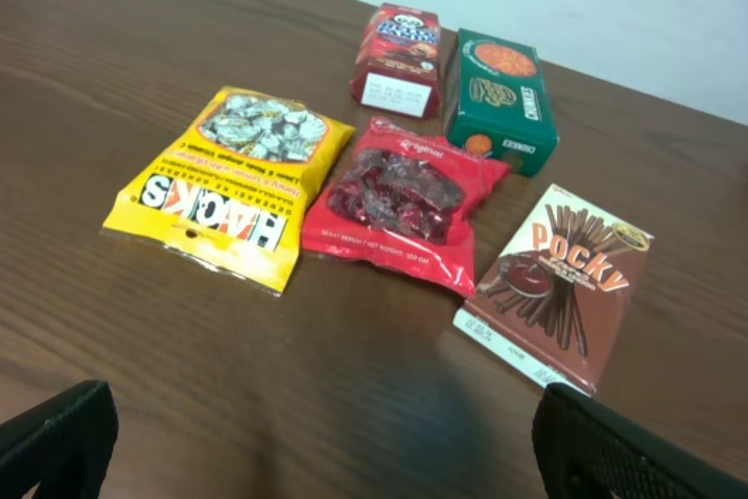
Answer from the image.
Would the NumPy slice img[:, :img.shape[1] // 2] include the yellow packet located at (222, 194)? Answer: Yes.
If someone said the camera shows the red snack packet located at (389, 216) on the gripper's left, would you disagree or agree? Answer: Disagree.
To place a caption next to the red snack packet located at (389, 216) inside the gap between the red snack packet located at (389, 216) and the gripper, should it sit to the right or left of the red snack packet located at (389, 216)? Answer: Left.
